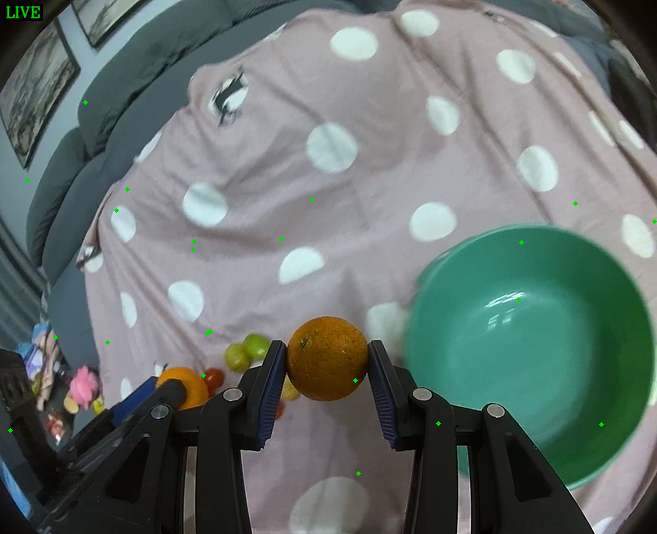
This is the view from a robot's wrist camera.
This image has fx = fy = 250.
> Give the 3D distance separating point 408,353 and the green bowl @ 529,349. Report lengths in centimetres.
13.2 centimetres
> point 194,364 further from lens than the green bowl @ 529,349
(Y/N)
Y
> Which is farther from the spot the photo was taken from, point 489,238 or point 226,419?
Point 489,238
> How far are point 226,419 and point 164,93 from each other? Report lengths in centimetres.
51.6 centimetres
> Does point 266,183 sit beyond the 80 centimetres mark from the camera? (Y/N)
N
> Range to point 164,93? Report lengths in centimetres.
29.1 centimetres
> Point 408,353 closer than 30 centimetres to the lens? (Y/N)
Y
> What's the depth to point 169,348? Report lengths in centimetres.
34.1 centimetres
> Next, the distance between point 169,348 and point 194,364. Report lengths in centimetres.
5.8 centimetres
